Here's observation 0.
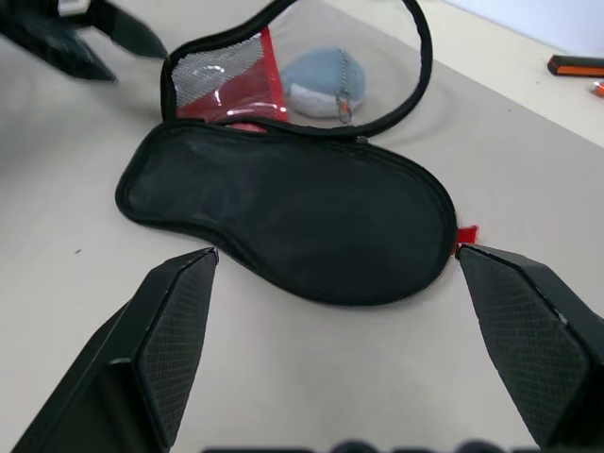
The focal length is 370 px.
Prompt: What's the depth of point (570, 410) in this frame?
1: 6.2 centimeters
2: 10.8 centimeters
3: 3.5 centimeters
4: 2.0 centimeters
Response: 1

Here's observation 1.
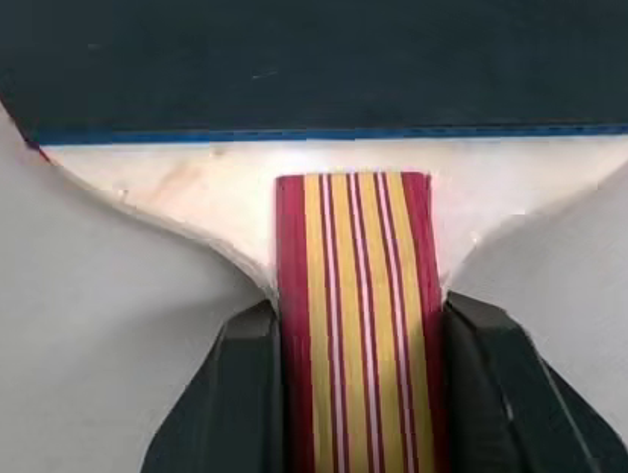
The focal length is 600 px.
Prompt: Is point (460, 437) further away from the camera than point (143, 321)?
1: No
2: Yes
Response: 1

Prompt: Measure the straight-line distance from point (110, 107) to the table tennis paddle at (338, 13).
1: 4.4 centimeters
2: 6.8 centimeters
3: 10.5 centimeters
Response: 1

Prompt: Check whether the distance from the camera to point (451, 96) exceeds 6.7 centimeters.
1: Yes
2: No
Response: 1

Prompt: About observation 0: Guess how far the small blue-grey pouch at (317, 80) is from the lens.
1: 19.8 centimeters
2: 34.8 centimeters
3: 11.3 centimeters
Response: 2

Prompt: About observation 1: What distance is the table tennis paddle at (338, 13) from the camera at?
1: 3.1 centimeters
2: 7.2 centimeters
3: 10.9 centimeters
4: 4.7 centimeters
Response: 3

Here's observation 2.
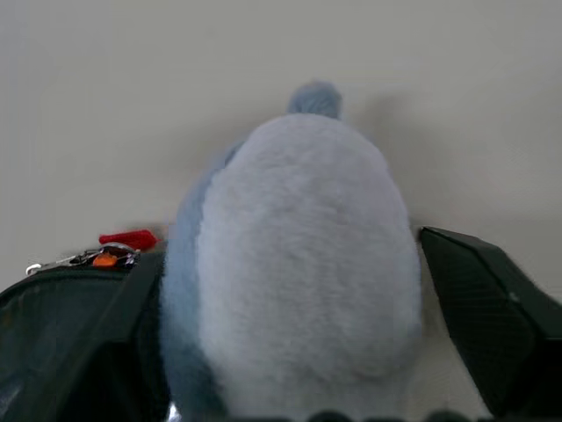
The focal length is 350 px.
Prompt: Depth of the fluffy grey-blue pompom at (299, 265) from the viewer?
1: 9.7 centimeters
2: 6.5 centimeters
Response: 2

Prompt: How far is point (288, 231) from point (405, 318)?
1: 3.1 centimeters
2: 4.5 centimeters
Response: 1

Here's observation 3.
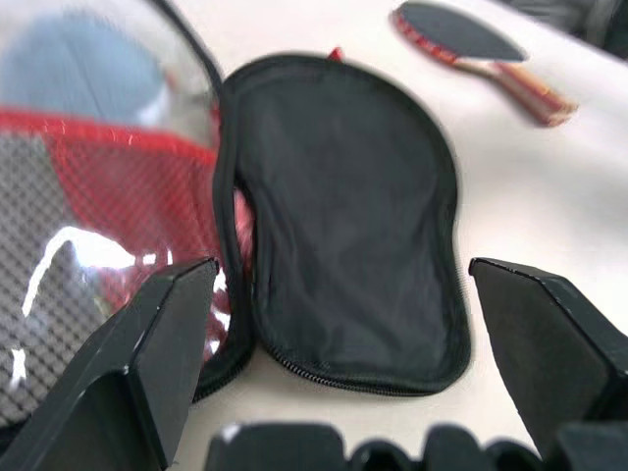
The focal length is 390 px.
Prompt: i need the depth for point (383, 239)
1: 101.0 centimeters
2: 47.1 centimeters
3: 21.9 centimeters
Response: 3

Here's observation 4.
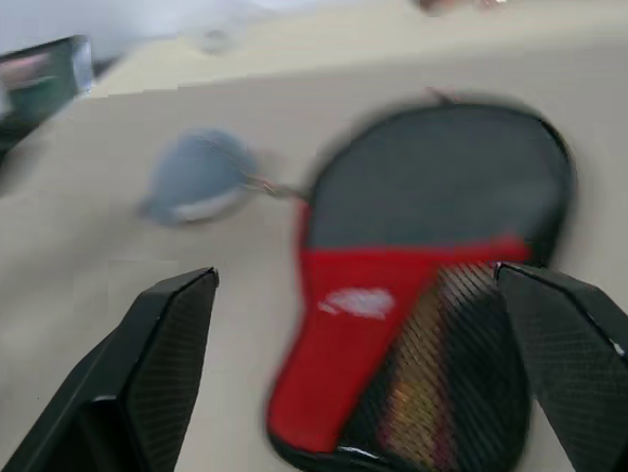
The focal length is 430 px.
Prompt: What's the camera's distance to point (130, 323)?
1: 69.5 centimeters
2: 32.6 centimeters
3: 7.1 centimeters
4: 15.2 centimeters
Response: 3

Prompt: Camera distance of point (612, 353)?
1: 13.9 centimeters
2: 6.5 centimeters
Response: 2

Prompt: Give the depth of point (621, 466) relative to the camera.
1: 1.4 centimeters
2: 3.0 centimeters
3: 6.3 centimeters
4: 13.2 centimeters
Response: 3

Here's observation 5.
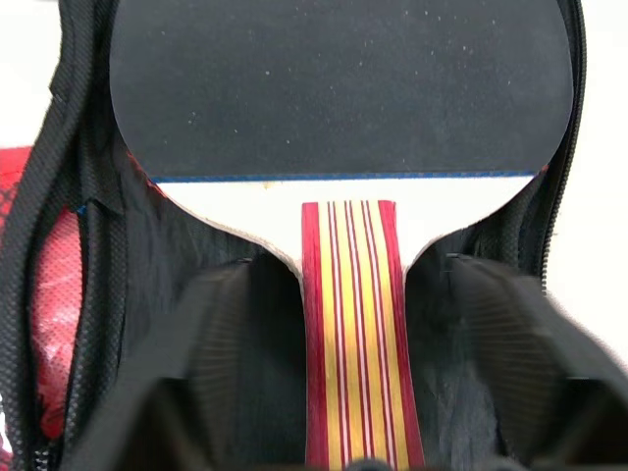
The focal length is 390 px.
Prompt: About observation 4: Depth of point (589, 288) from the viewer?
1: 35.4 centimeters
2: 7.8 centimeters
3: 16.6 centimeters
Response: 2

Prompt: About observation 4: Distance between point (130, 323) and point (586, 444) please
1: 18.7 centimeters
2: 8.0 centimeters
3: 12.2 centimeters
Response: 2

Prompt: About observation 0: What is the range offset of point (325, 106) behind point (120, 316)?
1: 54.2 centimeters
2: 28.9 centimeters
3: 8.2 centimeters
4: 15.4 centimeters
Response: 2

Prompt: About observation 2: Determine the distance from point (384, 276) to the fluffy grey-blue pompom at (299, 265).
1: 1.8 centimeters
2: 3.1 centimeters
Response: 1

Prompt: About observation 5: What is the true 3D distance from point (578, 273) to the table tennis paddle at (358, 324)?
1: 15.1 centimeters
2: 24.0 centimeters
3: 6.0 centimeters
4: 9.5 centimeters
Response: 4

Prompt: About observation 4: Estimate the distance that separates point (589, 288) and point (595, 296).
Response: 0.3 centimeters

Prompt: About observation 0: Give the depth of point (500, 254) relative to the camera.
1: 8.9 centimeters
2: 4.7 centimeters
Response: 1

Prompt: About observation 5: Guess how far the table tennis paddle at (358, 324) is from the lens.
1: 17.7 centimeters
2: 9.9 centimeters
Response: 2

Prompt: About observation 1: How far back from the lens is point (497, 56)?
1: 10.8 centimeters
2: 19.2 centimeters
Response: 1

